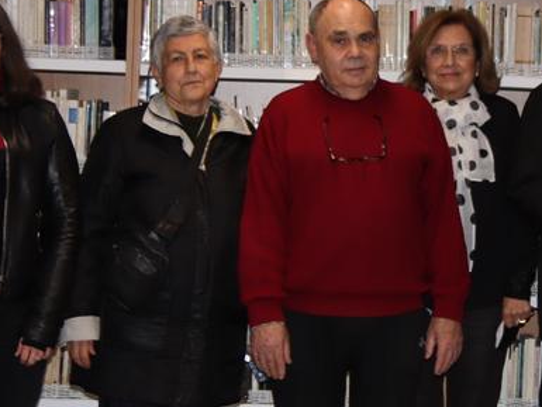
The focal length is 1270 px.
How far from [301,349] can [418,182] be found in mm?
517

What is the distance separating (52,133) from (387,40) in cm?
164

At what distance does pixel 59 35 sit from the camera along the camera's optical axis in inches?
184

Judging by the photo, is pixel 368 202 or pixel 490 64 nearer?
pixel 368 202

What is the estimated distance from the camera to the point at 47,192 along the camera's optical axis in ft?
11.2

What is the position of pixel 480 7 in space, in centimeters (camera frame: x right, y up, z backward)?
(76, 71, -455)

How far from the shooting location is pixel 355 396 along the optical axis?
10.9 feet

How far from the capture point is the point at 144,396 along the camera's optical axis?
11.0ft

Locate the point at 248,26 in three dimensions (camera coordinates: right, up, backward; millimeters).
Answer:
(-78, 644, -4664)

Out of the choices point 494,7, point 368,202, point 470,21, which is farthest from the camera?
point 494,7

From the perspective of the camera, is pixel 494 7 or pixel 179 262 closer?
pixel 179 262

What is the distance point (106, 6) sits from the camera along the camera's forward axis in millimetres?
4582

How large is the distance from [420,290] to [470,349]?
22.3 inches

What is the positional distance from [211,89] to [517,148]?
879mm

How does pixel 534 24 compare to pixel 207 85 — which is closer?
pixel 207 85

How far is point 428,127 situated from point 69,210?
0.96 meters

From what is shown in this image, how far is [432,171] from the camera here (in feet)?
10.7

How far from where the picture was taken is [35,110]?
3.43 metres

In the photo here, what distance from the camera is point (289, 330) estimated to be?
325cm

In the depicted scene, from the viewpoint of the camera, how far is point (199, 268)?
11.1 ft

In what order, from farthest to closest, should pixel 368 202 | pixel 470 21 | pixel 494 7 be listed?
pixel 494 7 → pixel 470 21 → pixel 368 202

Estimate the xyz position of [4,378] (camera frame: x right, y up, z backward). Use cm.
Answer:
(-66, -44, -337)

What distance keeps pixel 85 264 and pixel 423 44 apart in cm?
120
